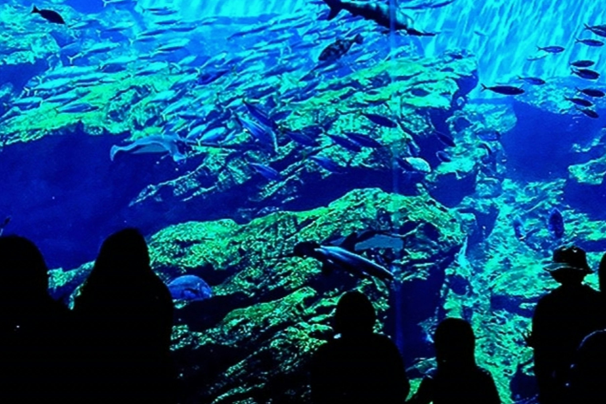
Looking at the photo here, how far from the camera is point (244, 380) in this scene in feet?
17.5

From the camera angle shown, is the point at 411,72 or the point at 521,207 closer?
the point at 411,72

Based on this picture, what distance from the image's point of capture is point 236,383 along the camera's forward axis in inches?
210

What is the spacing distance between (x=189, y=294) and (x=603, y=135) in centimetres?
1781

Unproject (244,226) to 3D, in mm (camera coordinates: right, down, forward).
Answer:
(-887, 346, 9817)

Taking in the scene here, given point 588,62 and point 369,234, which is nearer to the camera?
point 369,234

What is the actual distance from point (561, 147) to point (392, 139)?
39.5 ft

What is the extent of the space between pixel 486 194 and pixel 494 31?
2981cm

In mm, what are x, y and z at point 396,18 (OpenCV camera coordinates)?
(771, -1516, 5172)

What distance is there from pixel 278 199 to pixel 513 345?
5225mm

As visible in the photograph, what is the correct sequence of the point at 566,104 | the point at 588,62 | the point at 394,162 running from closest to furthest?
the point at 588,62, the point at 394,162, the point at 566,104

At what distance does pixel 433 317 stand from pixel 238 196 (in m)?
5.02

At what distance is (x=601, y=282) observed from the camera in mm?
2882

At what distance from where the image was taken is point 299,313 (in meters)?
6.28

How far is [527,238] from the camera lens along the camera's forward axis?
17542mm

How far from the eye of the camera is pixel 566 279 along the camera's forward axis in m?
3.59

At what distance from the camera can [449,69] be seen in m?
16.7

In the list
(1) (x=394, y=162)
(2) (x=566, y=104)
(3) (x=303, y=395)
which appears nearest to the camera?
(3) (x=303, y=395)

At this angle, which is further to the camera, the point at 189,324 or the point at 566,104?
the point at 566,104

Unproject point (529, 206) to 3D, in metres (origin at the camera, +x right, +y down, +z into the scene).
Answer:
(6.89, 0.09, 19.72)

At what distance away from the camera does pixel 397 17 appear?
5.19 m

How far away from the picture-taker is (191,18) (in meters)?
43.7

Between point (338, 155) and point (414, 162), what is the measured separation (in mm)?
1551
